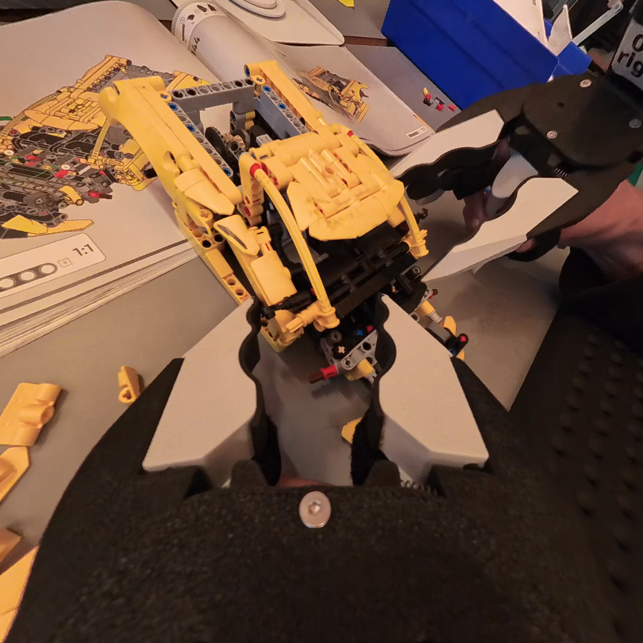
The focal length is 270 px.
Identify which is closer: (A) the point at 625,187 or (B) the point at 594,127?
(B) the point at 594,127

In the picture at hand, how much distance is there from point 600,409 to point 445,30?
53.0 cm

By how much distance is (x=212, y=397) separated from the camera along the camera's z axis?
7.6cm

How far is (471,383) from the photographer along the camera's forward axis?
0.08 metres

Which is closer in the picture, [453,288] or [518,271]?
[453,288]

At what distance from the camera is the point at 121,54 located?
0.19 meters

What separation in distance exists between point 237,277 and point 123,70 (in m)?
0.17

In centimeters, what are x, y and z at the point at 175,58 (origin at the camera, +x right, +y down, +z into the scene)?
(-11.2, -20.1, 20.6)

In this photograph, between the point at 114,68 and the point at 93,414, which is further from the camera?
the point at 114,68

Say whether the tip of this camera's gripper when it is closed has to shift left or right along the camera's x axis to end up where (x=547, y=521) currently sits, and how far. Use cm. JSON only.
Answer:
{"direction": "right", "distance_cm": 4.3}

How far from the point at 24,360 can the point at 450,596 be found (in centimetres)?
17.6

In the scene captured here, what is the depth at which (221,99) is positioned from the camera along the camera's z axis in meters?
0.17

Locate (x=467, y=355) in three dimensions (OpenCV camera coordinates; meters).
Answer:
(0.118, 0.027, 0.218)

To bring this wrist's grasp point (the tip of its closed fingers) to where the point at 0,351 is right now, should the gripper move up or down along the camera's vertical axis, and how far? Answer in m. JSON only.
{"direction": "down", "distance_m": 0.028}

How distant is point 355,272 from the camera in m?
0.15

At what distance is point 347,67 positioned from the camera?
0.35 metres

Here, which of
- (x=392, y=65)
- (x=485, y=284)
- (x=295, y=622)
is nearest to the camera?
(x=295, y=622)

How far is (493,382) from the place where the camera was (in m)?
0.21

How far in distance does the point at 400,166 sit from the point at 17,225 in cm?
22.8

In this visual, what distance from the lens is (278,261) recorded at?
13.6 centimetres

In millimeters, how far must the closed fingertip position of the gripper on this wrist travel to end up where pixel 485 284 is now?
198

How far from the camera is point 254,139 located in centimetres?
17.8

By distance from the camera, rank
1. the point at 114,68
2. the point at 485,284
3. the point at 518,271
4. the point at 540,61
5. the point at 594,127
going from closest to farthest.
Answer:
the point at 594,127
the point at 114,68
the point at 485,284
the point at 518,271
the point at 540,61

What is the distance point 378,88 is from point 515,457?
455 mm

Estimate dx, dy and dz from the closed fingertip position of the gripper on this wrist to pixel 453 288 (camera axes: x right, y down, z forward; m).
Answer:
(0.121, -0.016, 0.094)

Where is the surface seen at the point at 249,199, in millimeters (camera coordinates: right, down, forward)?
(-36, -61, 134)

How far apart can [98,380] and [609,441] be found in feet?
1.07
